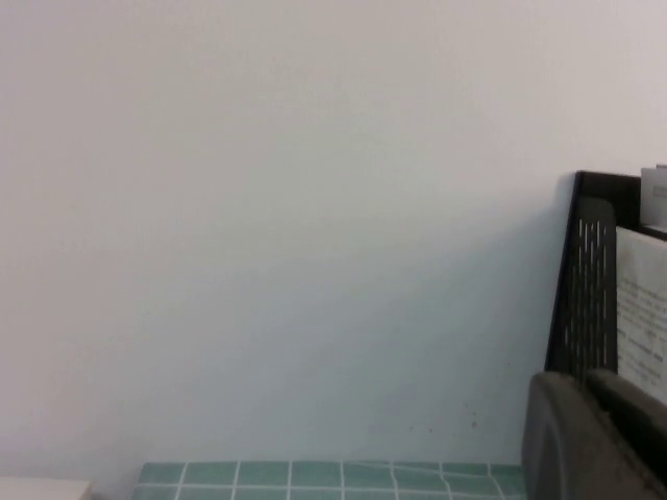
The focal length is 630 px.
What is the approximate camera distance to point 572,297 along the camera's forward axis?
0.571 m

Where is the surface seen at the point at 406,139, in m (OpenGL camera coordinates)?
(0.062, 0.103, -0.554)

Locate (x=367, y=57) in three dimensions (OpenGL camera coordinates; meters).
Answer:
(0.026, 0.168, -0.537)

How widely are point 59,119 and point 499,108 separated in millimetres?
372

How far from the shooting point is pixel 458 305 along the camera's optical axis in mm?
594

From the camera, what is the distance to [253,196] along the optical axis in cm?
55.5

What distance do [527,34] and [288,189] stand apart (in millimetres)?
243

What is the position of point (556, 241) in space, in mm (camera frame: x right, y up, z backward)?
(203, 15, -588)

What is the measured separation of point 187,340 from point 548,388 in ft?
1.665

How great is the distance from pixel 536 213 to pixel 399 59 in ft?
0.607

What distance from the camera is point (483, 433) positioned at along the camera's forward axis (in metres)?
0.626

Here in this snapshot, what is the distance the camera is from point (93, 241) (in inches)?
21.79

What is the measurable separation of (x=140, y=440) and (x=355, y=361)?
8.46 inches

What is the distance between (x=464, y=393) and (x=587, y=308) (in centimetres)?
14.4

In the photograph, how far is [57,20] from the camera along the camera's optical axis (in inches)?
20.15

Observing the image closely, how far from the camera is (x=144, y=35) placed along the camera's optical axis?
20.47 inches

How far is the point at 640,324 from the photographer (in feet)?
1.507

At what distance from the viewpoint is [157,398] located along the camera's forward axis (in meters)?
0.591
